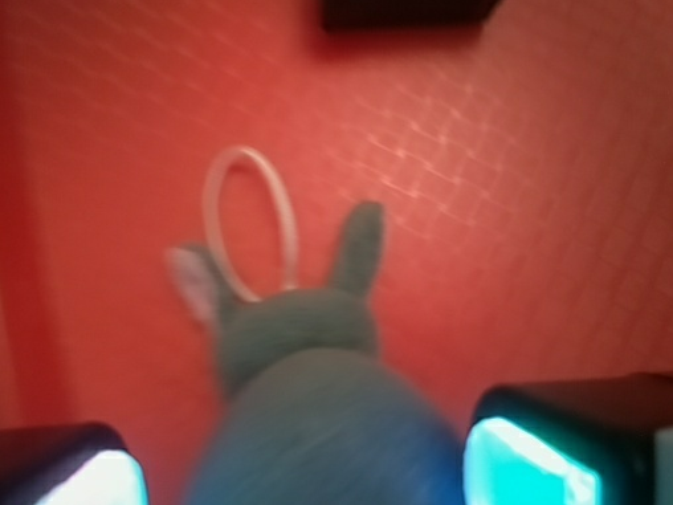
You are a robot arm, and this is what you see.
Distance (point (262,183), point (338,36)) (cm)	5.5
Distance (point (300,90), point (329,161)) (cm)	2.5
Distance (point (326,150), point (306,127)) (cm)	1.0
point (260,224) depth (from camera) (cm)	13.5
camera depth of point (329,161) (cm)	13.9
